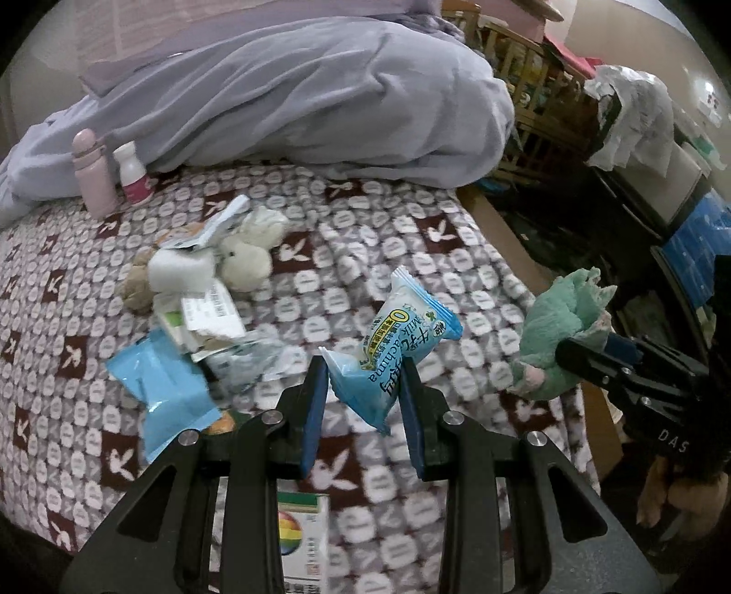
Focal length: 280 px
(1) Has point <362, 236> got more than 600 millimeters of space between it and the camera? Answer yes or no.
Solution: No
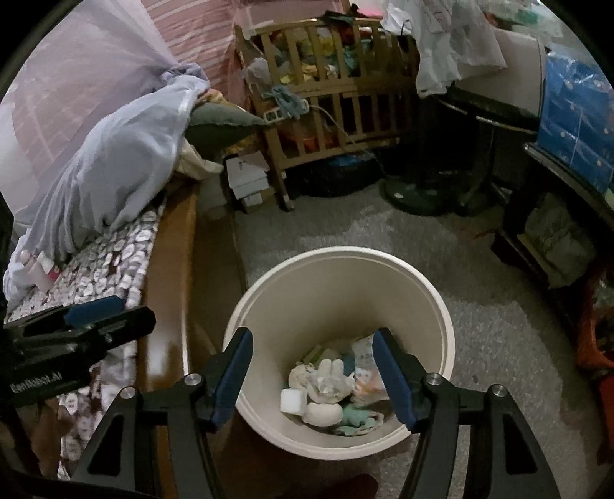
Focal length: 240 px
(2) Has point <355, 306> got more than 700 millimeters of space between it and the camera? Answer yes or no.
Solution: No
